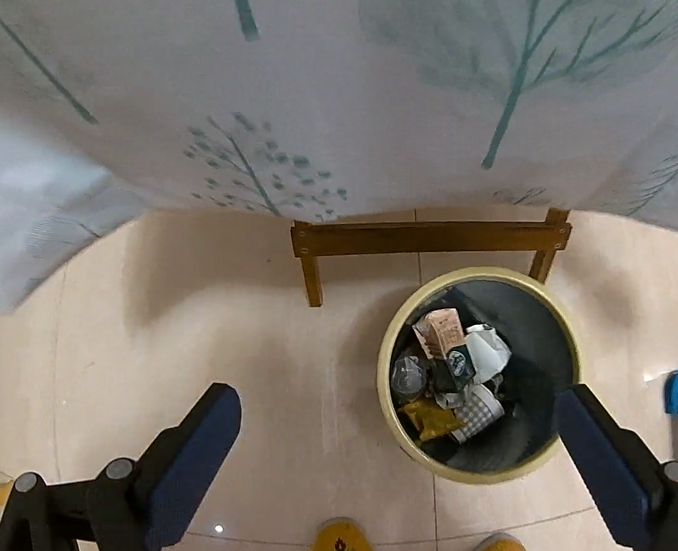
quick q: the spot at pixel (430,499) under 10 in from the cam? Nope.
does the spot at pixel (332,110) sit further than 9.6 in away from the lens Nope.
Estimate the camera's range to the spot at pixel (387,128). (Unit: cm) Roughly 13.1 cm.
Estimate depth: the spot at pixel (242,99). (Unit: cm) Roughly 11.4 cm.
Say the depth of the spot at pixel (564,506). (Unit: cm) Roughly 51.2 cm.
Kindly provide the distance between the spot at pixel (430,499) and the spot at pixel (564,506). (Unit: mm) Roughly 252 mm.
